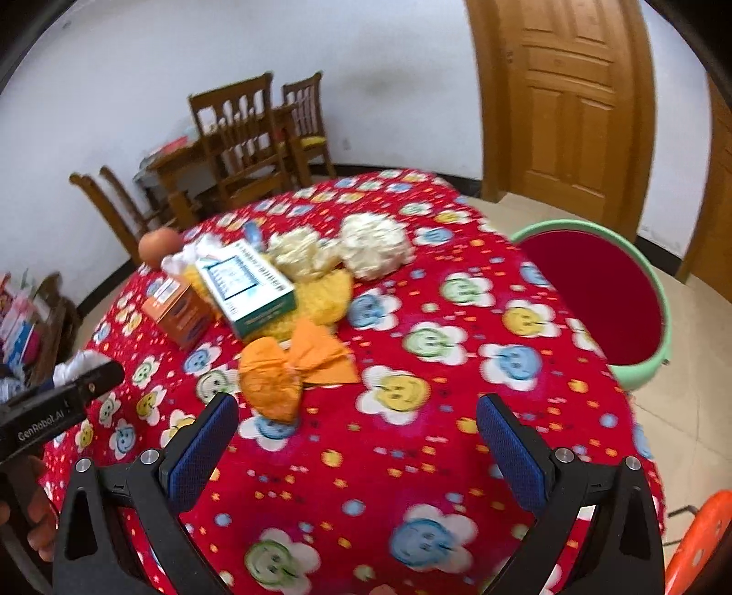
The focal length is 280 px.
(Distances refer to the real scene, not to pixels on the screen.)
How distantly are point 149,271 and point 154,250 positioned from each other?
0.057 meters

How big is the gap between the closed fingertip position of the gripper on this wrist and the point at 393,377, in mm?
39

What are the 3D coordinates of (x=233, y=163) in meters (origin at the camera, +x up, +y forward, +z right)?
(0.668, 1.045, -0.563)

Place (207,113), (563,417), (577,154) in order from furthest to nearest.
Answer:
(577,154)
(207,113)
(563,417)

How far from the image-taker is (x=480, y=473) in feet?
0.372

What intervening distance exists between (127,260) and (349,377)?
268.7 centimetres

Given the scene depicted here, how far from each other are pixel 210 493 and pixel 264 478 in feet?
0.123

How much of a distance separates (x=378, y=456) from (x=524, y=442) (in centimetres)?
8.1

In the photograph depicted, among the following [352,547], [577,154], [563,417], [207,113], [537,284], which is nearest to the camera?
[352,547]

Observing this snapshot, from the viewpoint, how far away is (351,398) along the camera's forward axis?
0.518ft

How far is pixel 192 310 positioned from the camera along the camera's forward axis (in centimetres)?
21.1

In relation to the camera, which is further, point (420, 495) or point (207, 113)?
point (207, 113)

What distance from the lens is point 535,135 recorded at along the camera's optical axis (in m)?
1.177

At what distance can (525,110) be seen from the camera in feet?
3.626

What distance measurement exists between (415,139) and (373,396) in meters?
1.872

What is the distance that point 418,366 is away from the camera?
0.166 metres

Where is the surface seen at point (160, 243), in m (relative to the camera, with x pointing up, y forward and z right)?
(0.107, 0.346, -0.303)

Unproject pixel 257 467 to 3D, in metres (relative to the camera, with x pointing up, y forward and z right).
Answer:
(-0.086, 0.135, -0.057)

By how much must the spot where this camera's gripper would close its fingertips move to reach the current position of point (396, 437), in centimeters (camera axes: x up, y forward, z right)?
(-2.8, 0.8, 1.8)

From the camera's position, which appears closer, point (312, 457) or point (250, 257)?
point (312, 457)

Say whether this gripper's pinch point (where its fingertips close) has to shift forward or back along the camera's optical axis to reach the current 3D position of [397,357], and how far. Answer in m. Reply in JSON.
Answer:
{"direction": "forward", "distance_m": 0.044}

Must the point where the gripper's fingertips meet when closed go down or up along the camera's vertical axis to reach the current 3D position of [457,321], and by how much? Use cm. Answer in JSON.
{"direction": "up", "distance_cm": 3.1}

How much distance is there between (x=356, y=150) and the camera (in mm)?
1946

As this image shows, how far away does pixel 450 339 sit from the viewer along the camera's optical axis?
175 mm

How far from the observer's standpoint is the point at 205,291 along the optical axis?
8.61 inches

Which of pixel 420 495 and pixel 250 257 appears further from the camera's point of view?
pixel 250 257

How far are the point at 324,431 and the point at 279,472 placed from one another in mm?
35
